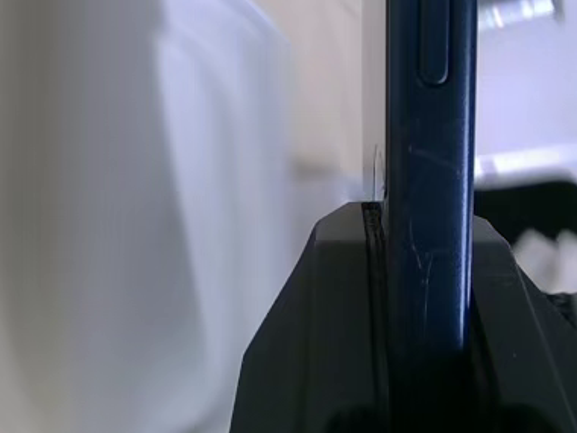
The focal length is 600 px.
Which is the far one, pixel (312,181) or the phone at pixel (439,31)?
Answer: pixel (312,181)
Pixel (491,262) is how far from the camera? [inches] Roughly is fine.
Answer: about 3 inches
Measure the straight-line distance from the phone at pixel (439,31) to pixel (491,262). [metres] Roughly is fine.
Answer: about 0.03 metres
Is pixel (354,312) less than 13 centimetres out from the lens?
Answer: yes
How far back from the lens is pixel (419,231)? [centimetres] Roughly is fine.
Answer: about 6 centimetres
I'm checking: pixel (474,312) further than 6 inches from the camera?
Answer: no
